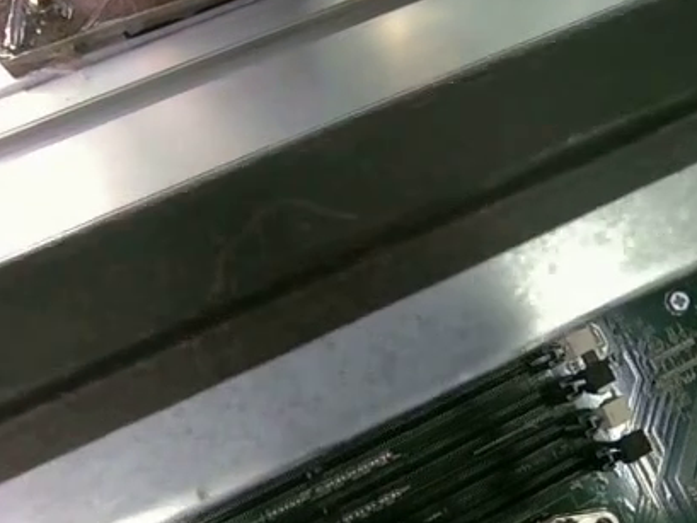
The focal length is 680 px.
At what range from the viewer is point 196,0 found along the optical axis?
0.24 meters

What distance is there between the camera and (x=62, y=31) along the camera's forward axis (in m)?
0.23

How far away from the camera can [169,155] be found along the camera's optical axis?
233mm

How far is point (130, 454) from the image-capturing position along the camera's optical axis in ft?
0.14

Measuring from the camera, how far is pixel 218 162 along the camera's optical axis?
0.765 ft

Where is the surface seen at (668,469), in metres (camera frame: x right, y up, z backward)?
(0.093, -0.060, -0.185)

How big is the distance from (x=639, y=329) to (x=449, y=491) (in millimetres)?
75

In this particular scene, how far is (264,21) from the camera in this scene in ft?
0.81

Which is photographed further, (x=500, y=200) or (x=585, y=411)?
(x=585, y=411)

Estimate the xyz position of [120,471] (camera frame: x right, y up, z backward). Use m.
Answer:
(-0.014, -0.013, -0.041)

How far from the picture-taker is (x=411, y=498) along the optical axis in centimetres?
18.2

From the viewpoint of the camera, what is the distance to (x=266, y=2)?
0.813ft

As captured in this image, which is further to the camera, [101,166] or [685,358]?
[101,166]

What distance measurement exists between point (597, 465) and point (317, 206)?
168mm

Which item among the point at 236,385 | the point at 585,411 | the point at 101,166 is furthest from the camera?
the point at 101,166

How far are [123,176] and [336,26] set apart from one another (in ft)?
0.30

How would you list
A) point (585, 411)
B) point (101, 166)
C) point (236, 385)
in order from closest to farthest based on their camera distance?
point (236, 385)
point (585, 411)
point (101, 166)

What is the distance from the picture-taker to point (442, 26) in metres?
0.25

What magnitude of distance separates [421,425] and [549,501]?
0.139 ft

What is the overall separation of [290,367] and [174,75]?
0.714ft

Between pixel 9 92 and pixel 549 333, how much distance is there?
240mm

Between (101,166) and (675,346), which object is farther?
(101,166)

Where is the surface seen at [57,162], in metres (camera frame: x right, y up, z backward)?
(-0.096, 0.032, -0.232)
